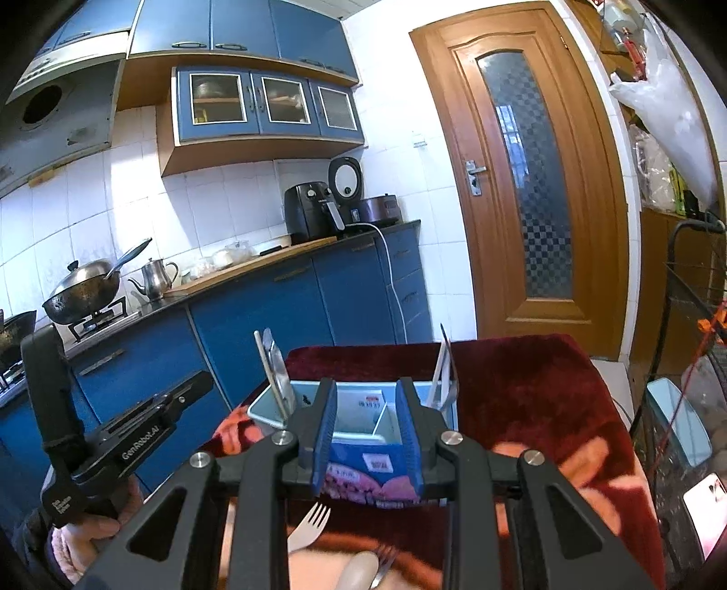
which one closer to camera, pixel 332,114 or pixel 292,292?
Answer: pixel 292,292
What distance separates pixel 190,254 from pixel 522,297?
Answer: 1588 mm
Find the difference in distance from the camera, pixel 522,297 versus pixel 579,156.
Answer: 446 mm
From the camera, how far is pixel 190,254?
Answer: 1036 mm
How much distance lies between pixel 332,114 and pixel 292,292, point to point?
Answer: 1060 mm
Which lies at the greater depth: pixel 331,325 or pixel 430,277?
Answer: pixel 430,277
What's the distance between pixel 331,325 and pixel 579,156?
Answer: 1329 mm
